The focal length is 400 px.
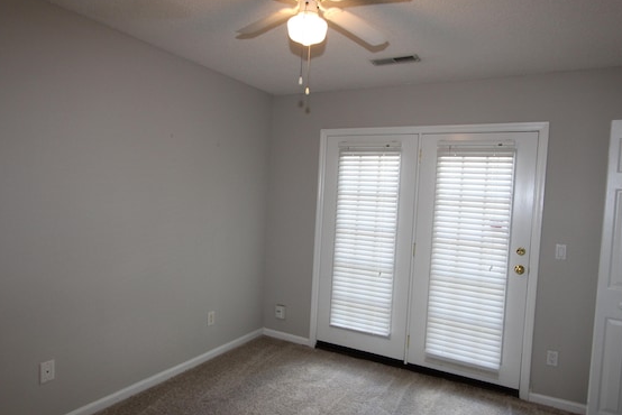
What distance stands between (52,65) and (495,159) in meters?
3.07

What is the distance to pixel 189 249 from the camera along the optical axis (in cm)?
333

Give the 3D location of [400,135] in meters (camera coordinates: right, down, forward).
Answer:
(0.79, -0.64, 3.50)

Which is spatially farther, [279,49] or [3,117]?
[279,49]

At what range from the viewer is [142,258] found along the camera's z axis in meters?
2.96

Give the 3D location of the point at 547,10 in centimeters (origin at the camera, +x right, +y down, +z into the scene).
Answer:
(121, -101, 199)

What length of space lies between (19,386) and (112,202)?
45.7 inches

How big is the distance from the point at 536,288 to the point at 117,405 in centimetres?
314

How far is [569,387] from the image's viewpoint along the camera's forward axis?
2.89 metres

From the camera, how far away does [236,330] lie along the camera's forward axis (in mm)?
3902

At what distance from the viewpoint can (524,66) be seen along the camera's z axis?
2.83 meters

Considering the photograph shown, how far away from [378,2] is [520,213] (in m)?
1.96

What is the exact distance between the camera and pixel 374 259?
12.0 feet

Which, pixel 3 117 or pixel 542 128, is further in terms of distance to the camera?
pixel 542 128

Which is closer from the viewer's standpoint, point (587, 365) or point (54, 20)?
point (54, 20)

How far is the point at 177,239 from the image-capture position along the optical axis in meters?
3.23

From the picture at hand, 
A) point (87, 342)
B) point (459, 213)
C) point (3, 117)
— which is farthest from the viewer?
point (459, 213)

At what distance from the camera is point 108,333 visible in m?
2.76

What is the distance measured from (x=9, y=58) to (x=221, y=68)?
1.50 metres

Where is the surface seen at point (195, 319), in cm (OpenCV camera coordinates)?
(-97, 95, 345)

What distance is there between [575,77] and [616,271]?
1.42 metres

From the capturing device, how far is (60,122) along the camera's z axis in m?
2.42

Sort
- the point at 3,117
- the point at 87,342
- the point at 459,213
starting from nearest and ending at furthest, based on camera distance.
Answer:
the point at 3,117 → the point at 87,342 → the point at 459,213
